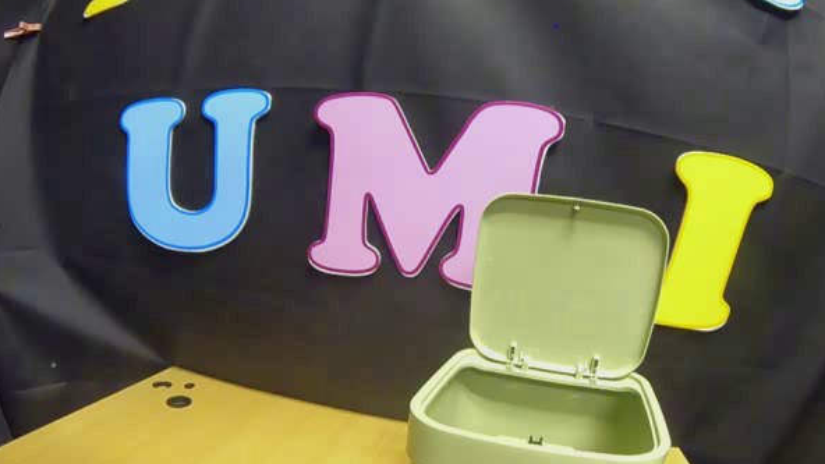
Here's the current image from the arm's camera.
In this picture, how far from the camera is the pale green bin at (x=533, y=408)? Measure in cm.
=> 50.2 cm.
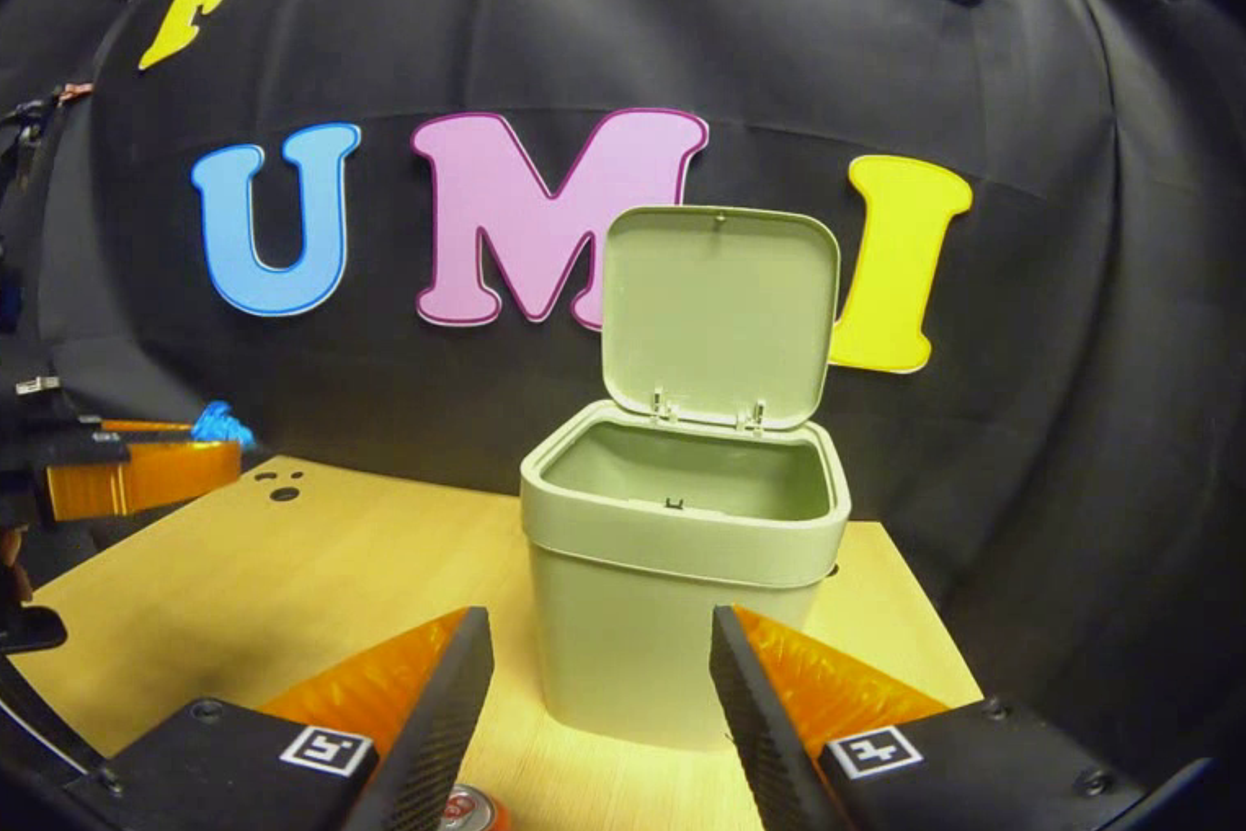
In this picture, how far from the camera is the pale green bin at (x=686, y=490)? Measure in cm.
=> 49.7 cm.
